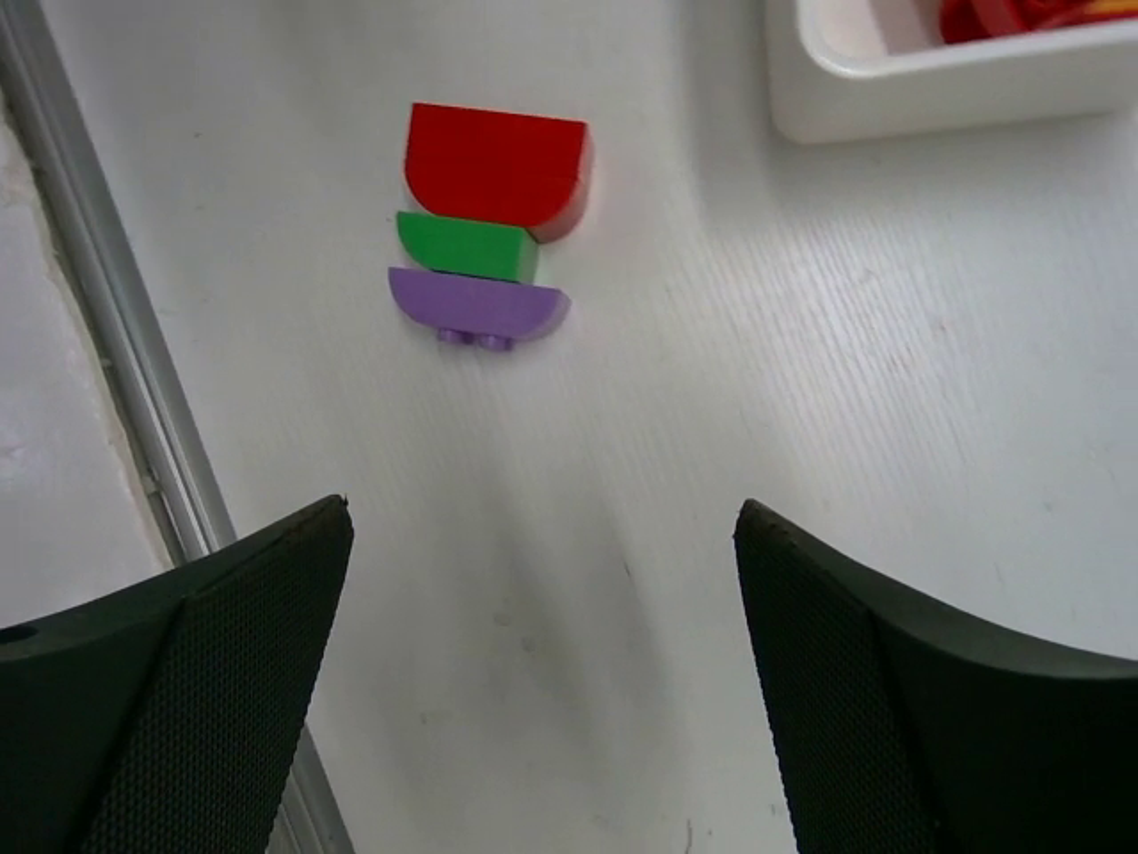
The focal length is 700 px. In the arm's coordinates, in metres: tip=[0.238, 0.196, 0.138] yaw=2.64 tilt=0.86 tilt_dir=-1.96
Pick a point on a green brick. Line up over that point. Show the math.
Green brick: pixel (445, 244)
Going straight down, the gripper lands at: (595, 467)
Error right in the image ≈ -0.051 m
Error up in the image ≈ 0.080 m
Image right, in the arm's axes = (cos(yaw), sin(yaw)) = (cos(2.64), sin(2.64)) = (-0.877, 0.481)
Image up, in the arm's axes = (-sin(yaw), cos(yaw)) = (-0.481, -0.877)
Move = error right × image right + error up × image up = -0.051 × (-0.877, 0.481) + 0.080 × (-0.481, -0.877) = (0.006, -0.095) m
Target = tip + move = (0.238, 0.196) + (0.006, -0.095) = (0.244, 0.101) m
Distance to move = √(0.006² + (-0.095)²) = 0.095 m
Lined up before the move (within 0.02 m)? 0.095 ≥ 0.02, so no
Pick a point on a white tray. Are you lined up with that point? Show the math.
White tray: pixel (863, 70)
Going straight down, the gripper lands at: (595, 467)
Error right in the image ≈ 0.074 m
Error up in the image ≈ 0.106 m
Image right, in the arm's axes = (cos(yaw), sin(yaw)) = (cos(2.64), sin(2.64)) = (-0.877, 0.481)
Image up, in the arm's axes = (-sin(yaw), cos(yaw)) = (-0.481, -0.877)
Move = error right × image right + error up × image up = 0.074 × (-0.877, 0.481) + 0.106 × (-0.481, -0.877) = (-0.116, -0.057) m
Target = tip + move = (0.238, 0.196) + (-0.116, -0.057) = (0.122, 0.139) m
Distance to move = √((-0.116)² + (-0.057)²) = 0.129 m
Lined up (within 0.02 m)? 0.129 ≥ 0.02, so no
